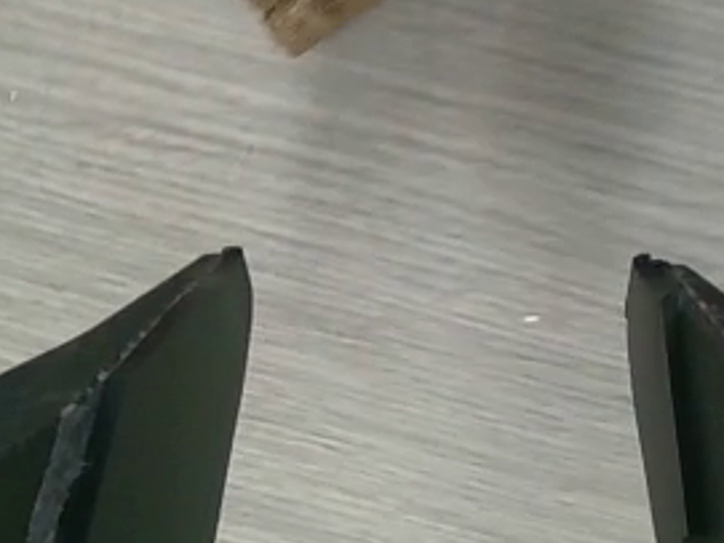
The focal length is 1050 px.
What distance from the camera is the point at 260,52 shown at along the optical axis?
0.203 metres

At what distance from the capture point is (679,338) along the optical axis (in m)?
0.125

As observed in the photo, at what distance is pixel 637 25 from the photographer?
0.185 m

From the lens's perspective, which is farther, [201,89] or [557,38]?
[201,89]

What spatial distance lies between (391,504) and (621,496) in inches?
2.04

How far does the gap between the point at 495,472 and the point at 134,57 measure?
0.117 meters

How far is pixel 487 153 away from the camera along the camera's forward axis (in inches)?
7.95

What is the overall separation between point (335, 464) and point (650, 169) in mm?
99

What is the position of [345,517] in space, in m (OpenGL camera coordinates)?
(-0.003, -0.056, -0.249)

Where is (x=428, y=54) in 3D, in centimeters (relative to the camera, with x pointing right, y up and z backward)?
(1.3, 4.1, -19.6)

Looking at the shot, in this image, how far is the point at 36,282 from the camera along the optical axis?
0.781ft

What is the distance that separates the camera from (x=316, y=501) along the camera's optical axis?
24.9 centimetres

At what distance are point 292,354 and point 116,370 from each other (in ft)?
0.427

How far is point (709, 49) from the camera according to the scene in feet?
0.602

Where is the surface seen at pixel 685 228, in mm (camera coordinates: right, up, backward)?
(63, 8, -200)

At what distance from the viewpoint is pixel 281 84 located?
0.672 ft

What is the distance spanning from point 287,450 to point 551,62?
0.108 m

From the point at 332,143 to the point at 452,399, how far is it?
0.062m

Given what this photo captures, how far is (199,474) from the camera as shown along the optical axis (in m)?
0.127
